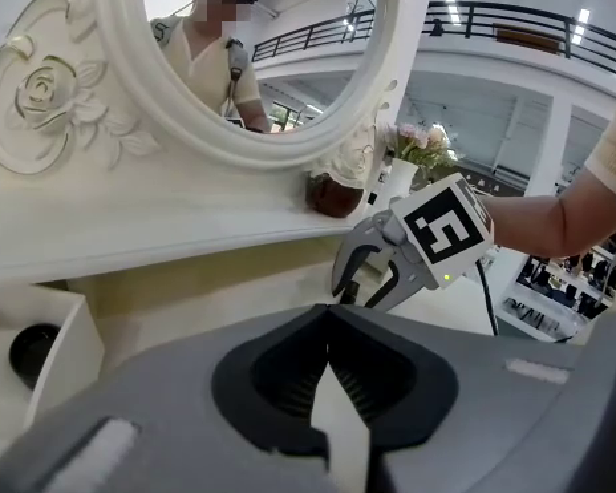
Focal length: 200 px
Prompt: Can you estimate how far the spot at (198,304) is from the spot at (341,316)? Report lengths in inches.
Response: roughly 7.2 inches

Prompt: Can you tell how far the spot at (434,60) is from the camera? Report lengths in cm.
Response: roughly 148.9 centimeters

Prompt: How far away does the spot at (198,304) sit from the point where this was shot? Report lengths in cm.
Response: roughly 21.5 centimeters

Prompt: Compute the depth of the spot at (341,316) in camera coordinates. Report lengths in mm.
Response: roughly 99 millimeters

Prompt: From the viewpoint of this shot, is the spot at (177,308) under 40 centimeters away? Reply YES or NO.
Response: YES

